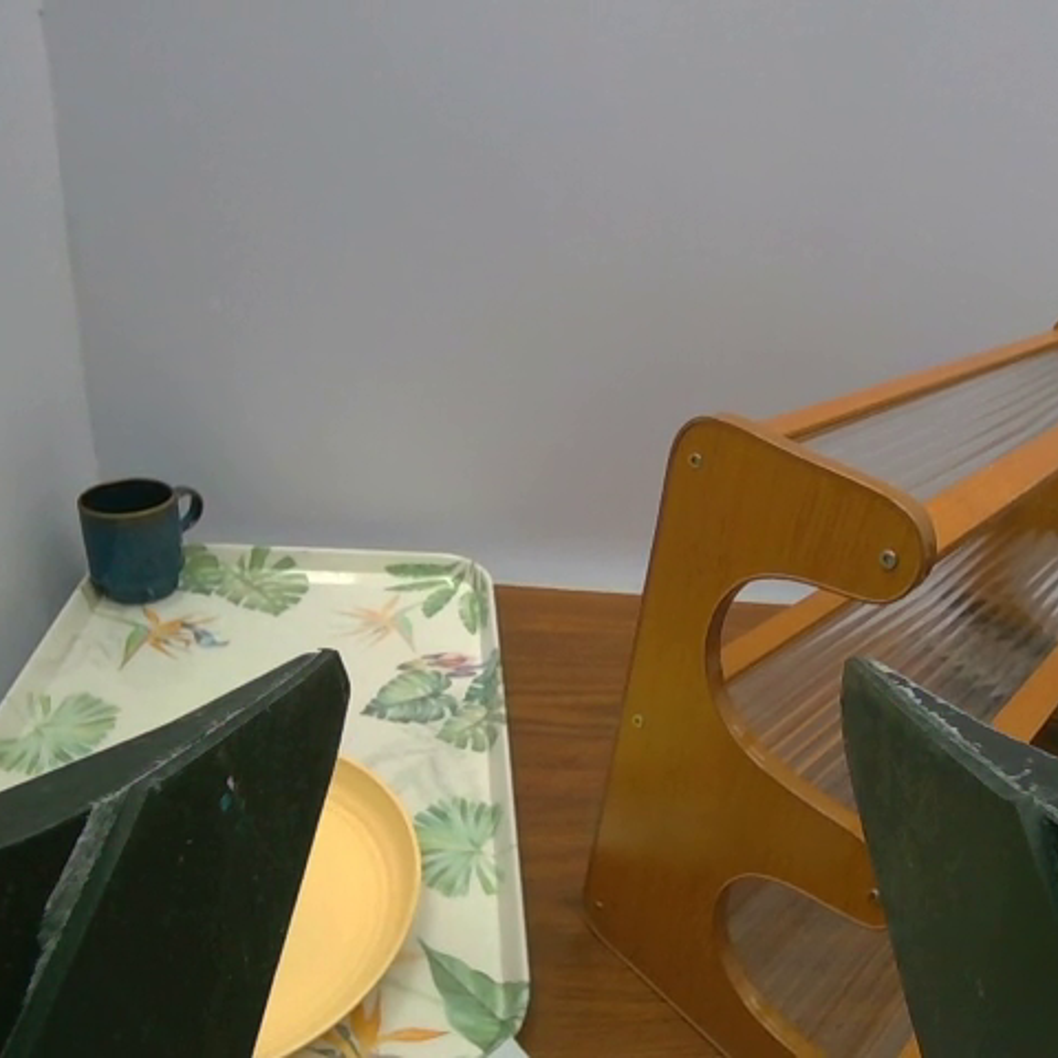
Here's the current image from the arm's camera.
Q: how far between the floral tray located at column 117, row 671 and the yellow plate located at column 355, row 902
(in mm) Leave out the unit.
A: 262
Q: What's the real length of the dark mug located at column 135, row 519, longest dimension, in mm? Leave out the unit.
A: 93
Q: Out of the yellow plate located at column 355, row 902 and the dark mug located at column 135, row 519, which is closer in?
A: yellow plate
